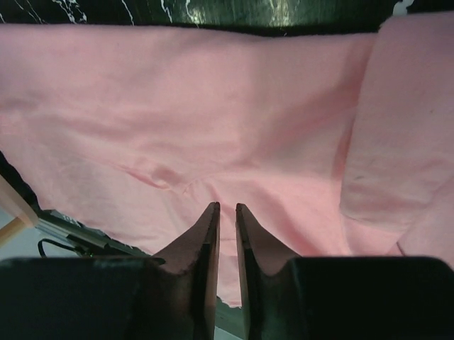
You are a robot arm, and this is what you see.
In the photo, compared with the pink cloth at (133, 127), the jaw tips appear lower.
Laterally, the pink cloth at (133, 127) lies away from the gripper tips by 3.0in to the left.
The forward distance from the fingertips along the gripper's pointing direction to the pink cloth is 3.6in.
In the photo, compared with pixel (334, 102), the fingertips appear lower.
